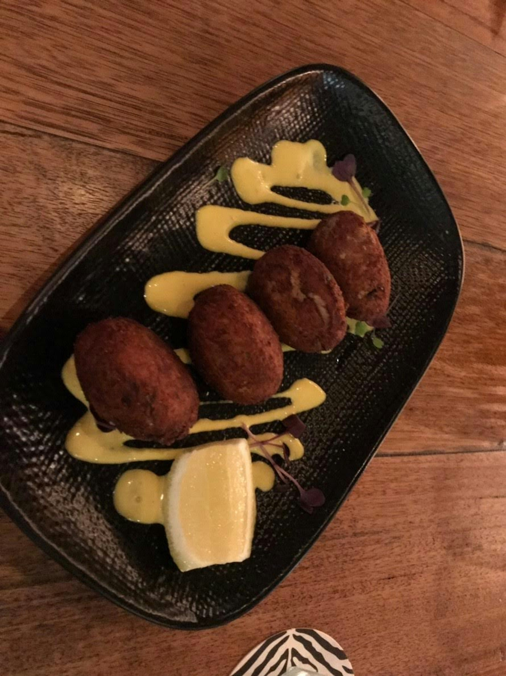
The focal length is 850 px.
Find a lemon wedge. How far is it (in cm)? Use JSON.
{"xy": [211, 505], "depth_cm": 36.9}
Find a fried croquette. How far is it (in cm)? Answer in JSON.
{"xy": [135, 380], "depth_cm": 33.8}
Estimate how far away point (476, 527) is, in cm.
51.2
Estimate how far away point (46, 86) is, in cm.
36.4
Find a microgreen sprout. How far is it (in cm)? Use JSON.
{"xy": [282, 474], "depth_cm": 40.2}
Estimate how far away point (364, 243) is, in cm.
40.3
